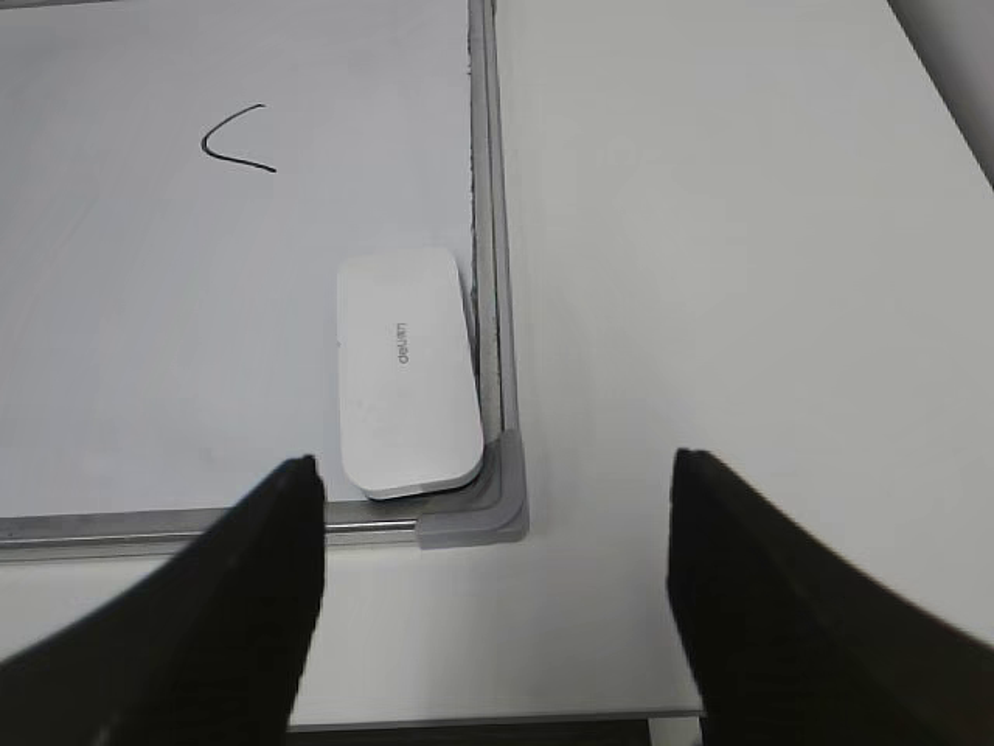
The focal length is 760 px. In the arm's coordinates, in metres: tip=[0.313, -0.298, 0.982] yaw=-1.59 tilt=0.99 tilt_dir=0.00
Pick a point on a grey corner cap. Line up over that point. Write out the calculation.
Grey corner cap: pixel (486, 513)
Where the gripper would land: (498, 695)
Offset right in the picture ≈ -0.004 m
Offset up in the picture ≈ 0.070 m
Picture right, in the arm's axes = (cos(yaw), sin(yaw)) = (cos(-1.59), sin(-1.59)) = (-0.019, -1.000)
Picture up, in the arm's axes = (-sin(yaw), cos(yaw)) = (1.000, -0.019)
Move = offset right * picture right + offset up * picture up = -0.004 * (-0.019, -1.000) + 0.070 * (1.000, -0.019) = (0.070, 0.003) m
Target = tip + move = (0.313, -0.298) + (0.070, 0.003) = (0.383, -0.295) m
Distance to move = sqrt(0.070^2 + 0.003^2) = 0.070 m
Lined up to begin with (within 0.02 m)? 0.070 >= 0.02, so no
